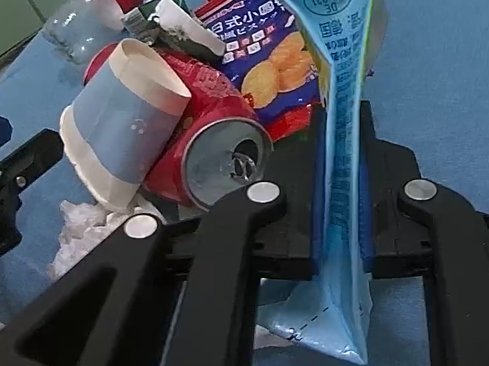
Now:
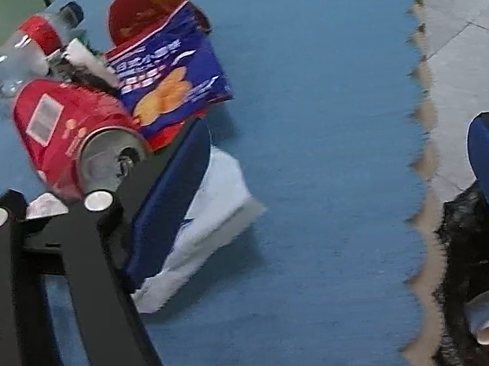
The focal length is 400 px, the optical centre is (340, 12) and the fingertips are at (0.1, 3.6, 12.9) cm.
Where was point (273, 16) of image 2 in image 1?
out of view
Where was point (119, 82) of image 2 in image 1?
[222, 50]
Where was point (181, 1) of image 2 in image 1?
out of view
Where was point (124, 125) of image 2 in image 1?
[241, 114]
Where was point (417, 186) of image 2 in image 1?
out of view
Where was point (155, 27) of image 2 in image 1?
out of view
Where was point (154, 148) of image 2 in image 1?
[275, 137]
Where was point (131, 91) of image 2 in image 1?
[234, 60]
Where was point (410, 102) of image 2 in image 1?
out of view
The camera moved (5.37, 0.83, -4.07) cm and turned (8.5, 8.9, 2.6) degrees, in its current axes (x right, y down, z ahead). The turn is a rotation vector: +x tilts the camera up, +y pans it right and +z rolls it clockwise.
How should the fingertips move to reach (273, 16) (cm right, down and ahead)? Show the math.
In image 1: out of view, so can't triangulate
Depth by eye ≈ 36.4 cm
Right of the camera = (x - centre x) · depth / focal length = (273 - 340) · 36.4 / 400 = -6.1 cm
Down from the camera = (y - centre y) · depth / focal length = (16 - 12) · 36.4 / 400 = 0.4 cm
From the fingertips = (right, down, depth) - fingertips = (-6.1, 0.4, 36.4) - (0.1, 3.6, 12.9) = (-6.2, -3.2, 23.5) cm
Is that point where the fingertips would close? no
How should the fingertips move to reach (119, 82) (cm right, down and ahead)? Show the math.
In image 1: (222, 50)
Lens distortion: too large to triangulate
Depth by eye ≈ 25.6 cm
Right of the camera ≈ -16.1 cm
Down from the camera ≈ 5.1 cm
From the fingertips = (right, down, depth) - fingertips = (-16.1, 5.1, 25.6) - (0.1, 3.6, 12.9) = (-16.2, 1.5, 12.7) cm
Is that point where the fingertips would close? no
